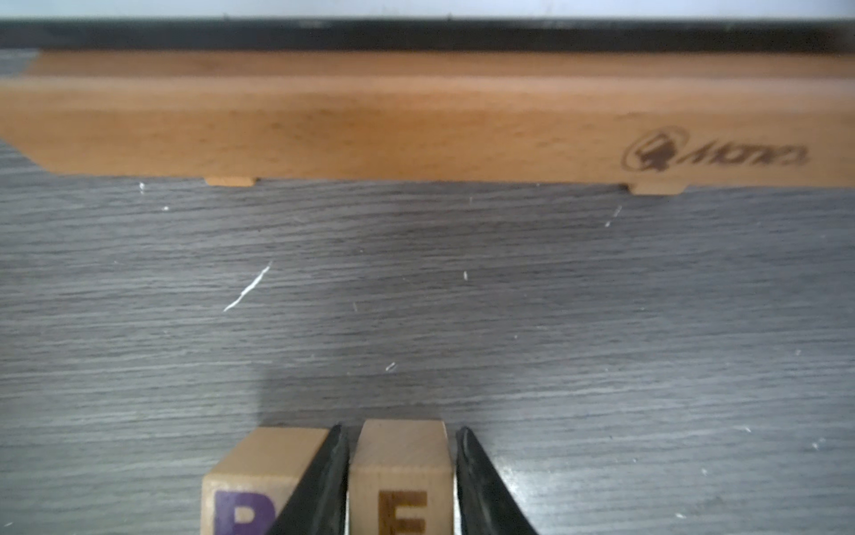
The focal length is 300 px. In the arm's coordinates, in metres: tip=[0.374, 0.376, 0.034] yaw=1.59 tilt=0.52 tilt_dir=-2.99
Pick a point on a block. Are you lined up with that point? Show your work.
Block: at (402, 472)
Going straight down, the gripper lands at: (416, 440)
Gap right in the picture ~ -0.003 m
Gap up in the picture ~ -0.001 m
Picture right, in the arm's axes = (cos(yaw), sin(yaw)) = (cos(1.59), sin(1.59)) = (-0.019, 1.000)
Picture up, in the arm's axes = (-sin(yaw), cos(yaw)) = (-1.000, -0.019)
Move = gap right * picture right + gap up * picture up = -0.003 * (-0.019, 1.000) + (-0.001) * (-1.000, -0.019) = (0.001, -0.003) m
Target = tip + move = (0.374, 0.376) + (0.001, -0.003) = (0.375, 0.373) m
Distance to move = sqrt(0.001**2 + (-0.003)**2) = 0.003 m
Lined up (within 0.02 m)? 0.003 < 0.02, so yes
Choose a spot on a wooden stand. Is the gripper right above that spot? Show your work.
Wooden stand: at (657, 123)
Going straight down, the gripper lands at: (416, 440)
Gap right in the picture ~ 0.050 m
Gap up in the picture ~ 0.077 m
Picture right, in the arm's axes = (cos(yaw), sin(yaw)) = (cos(1.59), sin(1.59)) = (-0.019, 1.000)
Picture up, in the arm's axes = (-sin(yaw), cos(yaw)) = (-1.000, -0.019)
Move = gap right * picture right + gap up * picture up = 0.050 * (-0.019, 1.000) + 0.077 * (-1.000, -0.019) = (-0.078, 0.049) m
Target = tip + move = (0.374, 0.376) + (-0.078, 0.049) = (0.296, 0.425) m
Distance to move = sqrt((-0.078)**2 + 0.049**2) = 0.092 m
Lined up (within 0.02 m)? 0.092 >= 0.02, so no
